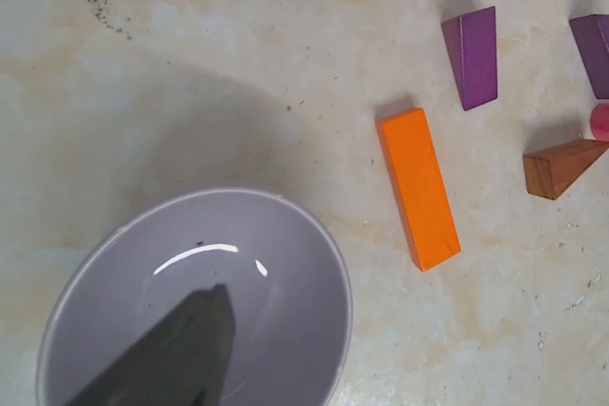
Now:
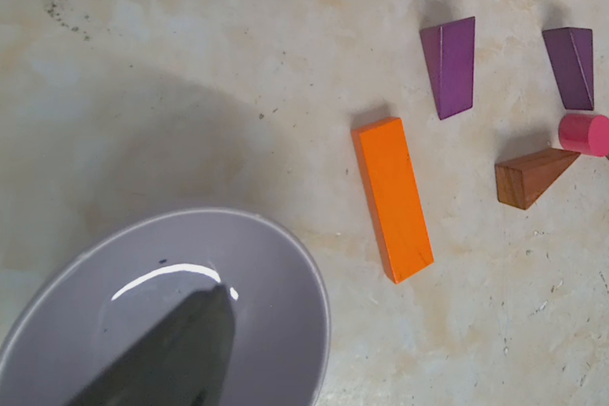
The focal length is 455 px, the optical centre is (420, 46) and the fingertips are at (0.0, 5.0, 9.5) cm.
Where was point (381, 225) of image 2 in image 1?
[407, 213]
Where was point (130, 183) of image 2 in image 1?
[170, 170]
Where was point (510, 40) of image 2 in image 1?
[535, 30]
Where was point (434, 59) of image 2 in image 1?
[456, 50]
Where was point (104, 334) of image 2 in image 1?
[147, 309]
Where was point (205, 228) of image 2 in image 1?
[234, 209]
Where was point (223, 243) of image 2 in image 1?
[251, 224]
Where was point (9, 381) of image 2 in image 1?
[57, 351]
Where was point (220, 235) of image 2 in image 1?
[248, 217]
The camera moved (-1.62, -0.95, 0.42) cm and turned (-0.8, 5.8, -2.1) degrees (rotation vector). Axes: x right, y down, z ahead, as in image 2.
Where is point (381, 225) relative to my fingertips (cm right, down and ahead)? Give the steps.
Same point in image 1: (407, 213)
Lens distortion: small
With the camera's turn undone = (407, 213) rotated by (0.8, -5.8, 2.1) degrees = (355, 206)
Shift in x = 355 - 381 = -26 px
Pixels from centre = 355 - 420 = -65 px
Depth = (focal length * move right - pixels from centre * move ahead) / shift = (455 * (-1.62) - (-65) * 0.42) / (-26) = (-737.1 - (-27.3)) / (-26) = -709.8 / (-26) = 27.3 cm
Right of the camera ~ -2.4 cm
Down from the camera ~ 10.0 cm
From the fingertips = (right, down, depth) - fingertips = (-2.4, 10.0, 27.3) - (0.0, 5.0, 9.5) = (-2.4, 5.0, 17.8) cm
Between the fingers? no
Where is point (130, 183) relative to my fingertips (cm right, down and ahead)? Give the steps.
Same point in image 1: (170, 170)
Lens distortion: small
With the camera's turn undone = (170, 170) rotated by (0.8, -5.8, 2.1) degrees = (103, 160)
Shift in x = 103 - 130 = -27 px
Pixels from centre = 103 - 420 = -317 px
Depth = (focal length * move right - pixels from centre * move ahead) / shift = (455 * (-1.62) - (-317) * 0.42) / (-27) = (-737.1 - (-133.14)) / (-27) = -603.96 / (-27) = 22.4 cm
Right of the camera ~ -14.4 cm
Down from the camera ~ 6.3 cm
From the fingertips = (right, down, depth) - fingertips = (-14.4, 6.3, 22.4) - (0.0, 5.0, 9.5) = (-14.4, 1.3, 12.9) cm
Between the fingers? no
